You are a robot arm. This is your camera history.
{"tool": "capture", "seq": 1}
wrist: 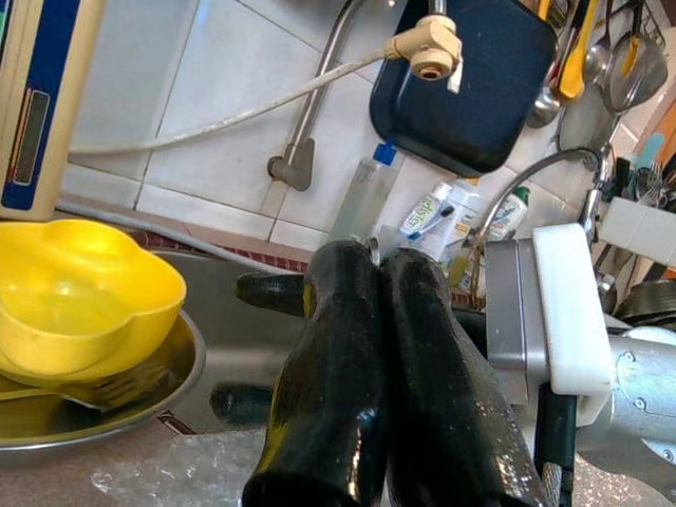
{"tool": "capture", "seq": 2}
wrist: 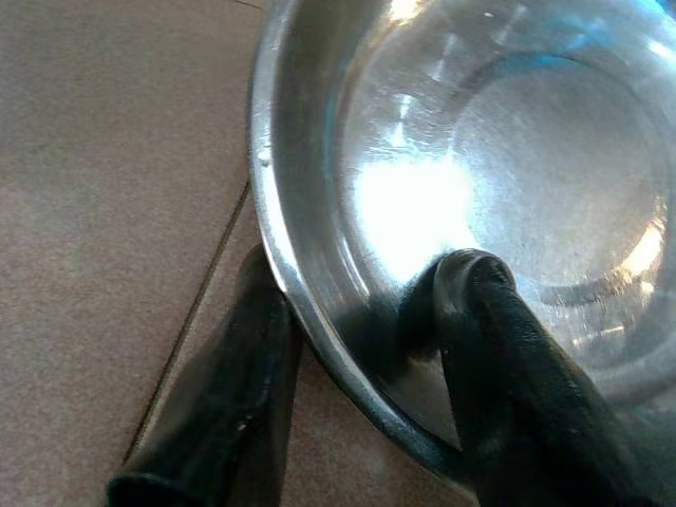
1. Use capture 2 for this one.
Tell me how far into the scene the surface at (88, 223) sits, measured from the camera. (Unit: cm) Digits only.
12.5
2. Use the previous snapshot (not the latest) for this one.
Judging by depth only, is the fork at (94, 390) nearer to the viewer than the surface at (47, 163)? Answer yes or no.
yes
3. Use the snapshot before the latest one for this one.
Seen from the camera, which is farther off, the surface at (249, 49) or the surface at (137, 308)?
surface at (249, 49)
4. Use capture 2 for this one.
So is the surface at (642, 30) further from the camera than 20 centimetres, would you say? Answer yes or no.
no
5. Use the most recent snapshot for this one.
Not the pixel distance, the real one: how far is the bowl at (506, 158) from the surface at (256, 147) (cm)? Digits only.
7.6
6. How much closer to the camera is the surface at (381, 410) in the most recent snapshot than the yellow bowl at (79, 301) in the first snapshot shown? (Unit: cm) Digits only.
19.0
